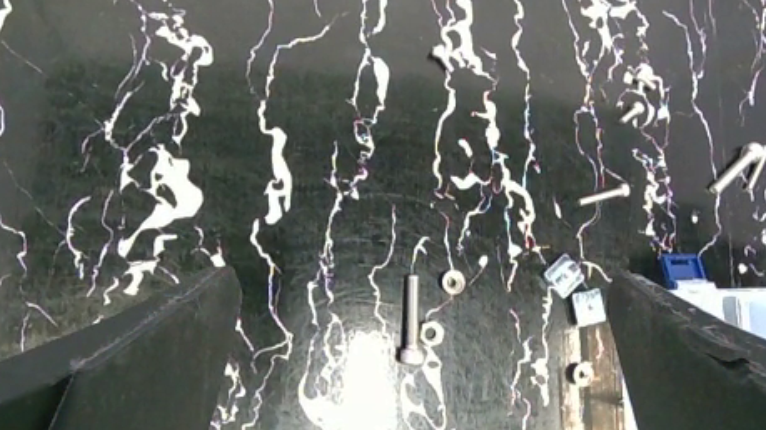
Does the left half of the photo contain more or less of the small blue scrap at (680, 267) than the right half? Less
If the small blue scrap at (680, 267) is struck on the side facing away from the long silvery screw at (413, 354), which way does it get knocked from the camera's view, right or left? Left
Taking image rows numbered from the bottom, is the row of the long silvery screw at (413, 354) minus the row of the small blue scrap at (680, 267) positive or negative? Negative
